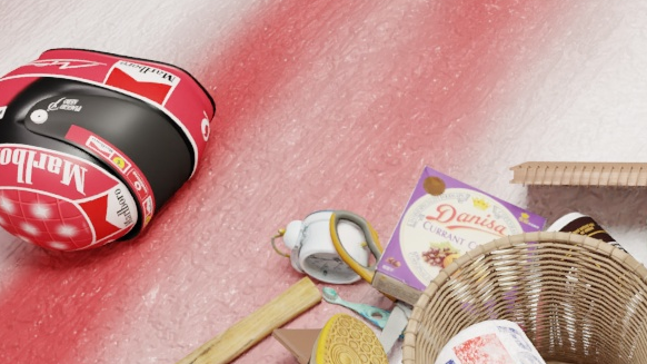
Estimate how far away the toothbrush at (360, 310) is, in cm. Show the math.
Edges: (321, 294), (388, 321)
Physical size across the view ≈ 7.8 cm
Size in the image = √((388 − 321)² + (321 − 294)²) = 72 px
Focal length ≈ 1020 px
Distance from the camera = focal length × physical size ÷ size in the image = 1020 × 7.8 ÷ 72 = 110.5 cm
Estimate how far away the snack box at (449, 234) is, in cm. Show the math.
Edges: (420, 174), (544, 229)
Physical size across the view ≈ 14.2 cm
Size in the image = √((544 − 420)² + (229 − 174)²) = 136 px
Distance from the camera = focal length × physical size ÷ size in the image = 1020 × 14.2 ÷ 136 = 106.5 cm
